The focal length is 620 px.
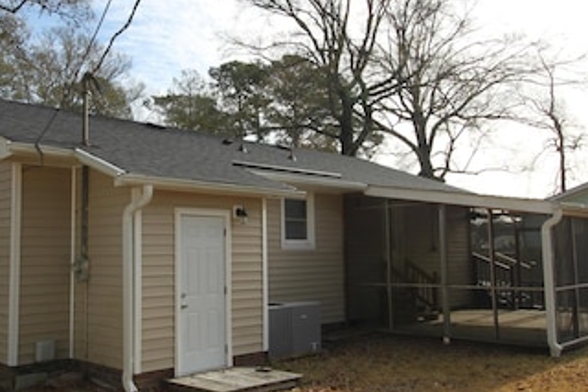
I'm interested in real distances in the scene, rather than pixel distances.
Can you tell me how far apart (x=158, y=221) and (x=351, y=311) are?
19.9 ft

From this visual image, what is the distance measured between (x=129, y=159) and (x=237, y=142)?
19.2 feet

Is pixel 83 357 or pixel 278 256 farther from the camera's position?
pixel 278 256

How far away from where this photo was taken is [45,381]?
25.2ft

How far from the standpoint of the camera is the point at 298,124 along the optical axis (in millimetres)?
29314

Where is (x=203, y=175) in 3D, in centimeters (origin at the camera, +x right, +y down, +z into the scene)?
(-121, -26, 807)

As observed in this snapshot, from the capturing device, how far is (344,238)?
1283 centimetres

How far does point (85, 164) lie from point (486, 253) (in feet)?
36.7

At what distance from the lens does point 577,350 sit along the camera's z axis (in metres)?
11.1

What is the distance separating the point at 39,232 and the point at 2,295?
3.04ft

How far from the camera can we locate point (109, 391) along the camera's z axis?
23.9 feet

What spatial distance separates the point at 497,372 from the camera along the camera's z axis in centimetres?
930

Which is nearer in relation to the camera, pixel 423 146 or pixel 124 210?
pixel 124 210

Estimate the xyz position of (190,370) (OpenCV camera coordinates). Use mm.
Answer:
(-1347, 2249, 7846)

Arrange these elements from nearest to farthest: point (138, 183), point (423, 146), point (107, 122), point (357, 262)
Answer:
1. point (138, 183)
2. point (107, 122)
3. point (357, 262)
4. point (423, 146)

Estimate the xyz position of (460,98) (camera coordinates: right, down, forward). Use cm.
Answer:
(721, -428, 2855)

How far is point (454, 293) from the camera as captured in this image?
15.3 m

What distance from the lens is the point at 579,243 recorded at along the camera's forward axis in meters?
11.5

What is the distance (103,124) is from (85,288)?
3.34 meters

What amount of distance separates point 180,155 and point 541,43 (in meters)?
22.7

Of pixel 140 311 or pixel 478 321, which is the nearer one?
pixel 140 311

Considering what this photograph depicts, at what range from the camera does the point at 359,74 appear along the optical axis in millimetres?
29307

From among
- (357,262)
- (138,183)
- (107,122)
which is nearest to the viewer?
(138,183)
